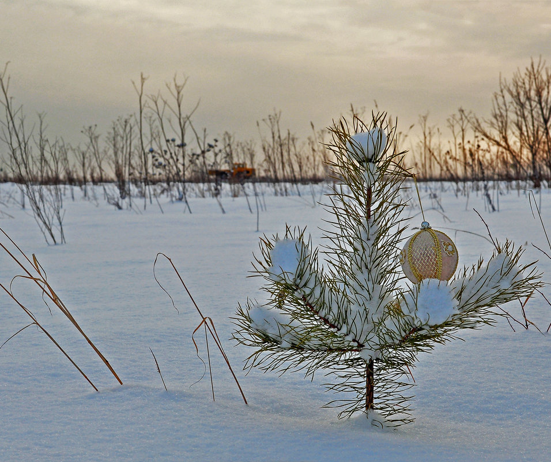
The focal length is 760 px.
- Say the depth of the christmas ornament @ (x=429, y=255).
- 95.2cm
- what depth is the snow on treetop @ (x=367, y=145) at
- 91.7cm
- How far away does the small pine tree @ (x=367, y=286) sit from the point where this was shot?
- 94.9cm
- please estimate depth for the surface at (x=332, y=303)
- 93.5cm
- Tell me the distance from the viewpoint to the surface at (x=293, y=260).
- 88.7cm
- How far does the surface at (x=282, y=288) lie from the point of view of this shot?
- 90.1cm
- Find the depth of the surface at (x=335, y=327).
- 93.7cm
